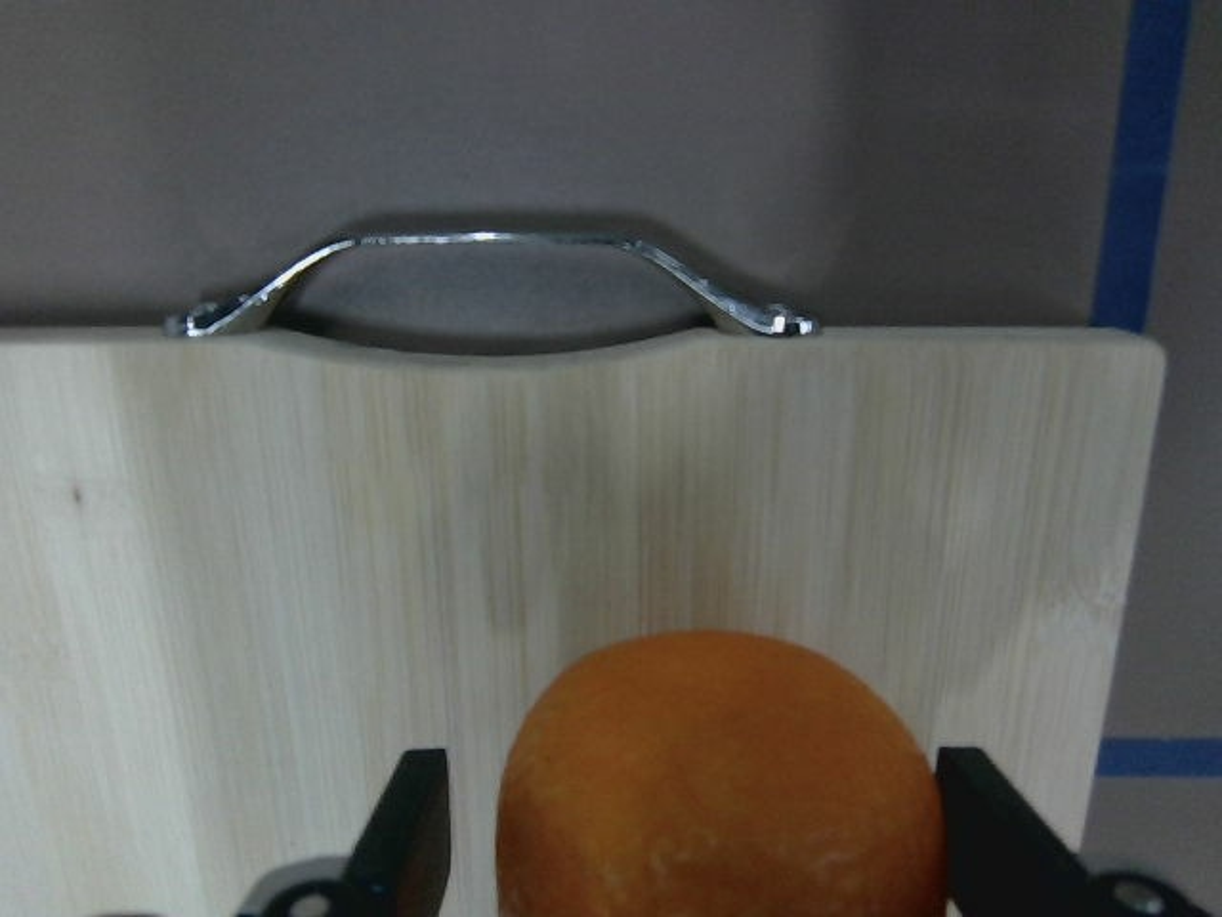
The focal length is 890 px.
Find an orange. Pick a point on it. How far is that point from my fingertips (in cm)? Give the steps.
Where the fingertips would meet: at (684, 779), depth: about 16.0 cm
Orange: at (697, 772), depth: about 11.8 cm
Forward = object depth - fingertip depth = 11.8 - 16.0 = -4.2 cm
Right of the fingertips: about -0.2 cm
Down from the fingertips: about -1.6 cm
Distance = sqrt(forward^2 + right^2 + down^2) = sqrt((-4.2)^2 + (-0.2)^2 + (-1.6)^2) = 4.5 cm
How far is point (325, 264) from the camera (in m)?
0.16
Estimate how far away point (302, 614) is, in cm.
17.2
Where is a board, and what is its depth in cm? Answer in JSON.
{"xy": [298, 558], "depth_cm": 16.8}
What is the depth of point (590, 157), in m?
0.16
